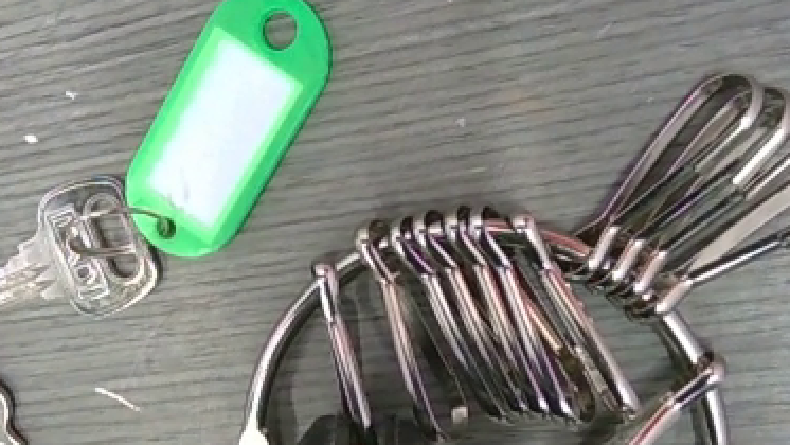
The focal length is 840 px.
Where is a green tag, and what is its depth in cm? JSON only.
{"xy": [244, 94], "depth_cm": 13.8}
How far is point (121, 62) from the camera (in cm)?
14.4
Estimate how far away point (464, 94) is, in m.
0.134
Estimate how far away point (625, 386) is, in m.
0.132
